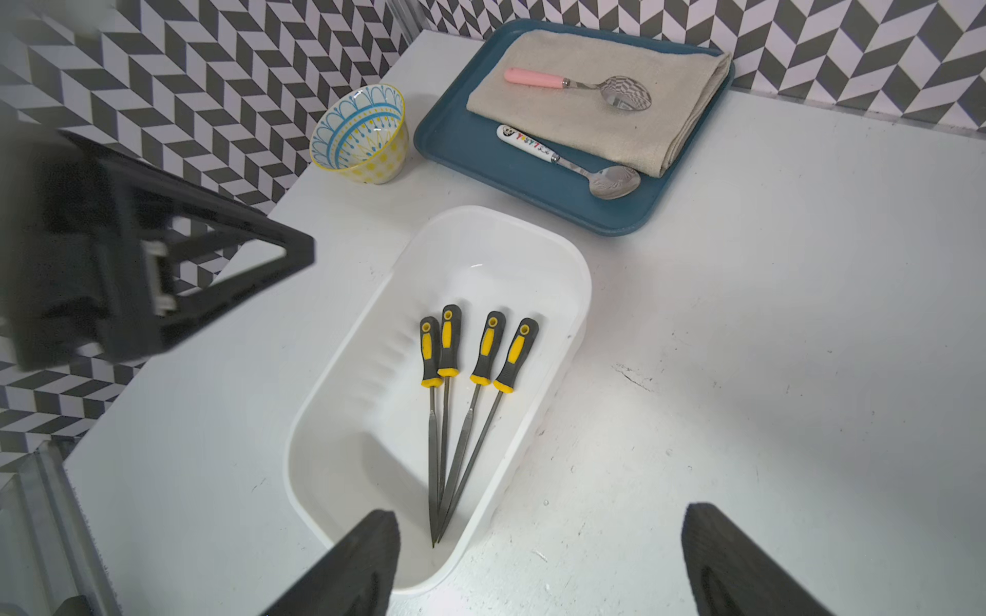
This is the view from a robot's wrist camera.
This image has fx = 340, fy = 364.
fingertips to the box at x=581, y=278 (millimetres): right 45; up 1; forward 169
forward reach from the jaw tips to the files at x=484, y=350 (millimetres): 193
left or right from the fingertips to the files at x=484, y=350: left
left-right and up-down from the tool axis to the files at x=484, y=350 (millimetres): left 28; down 69
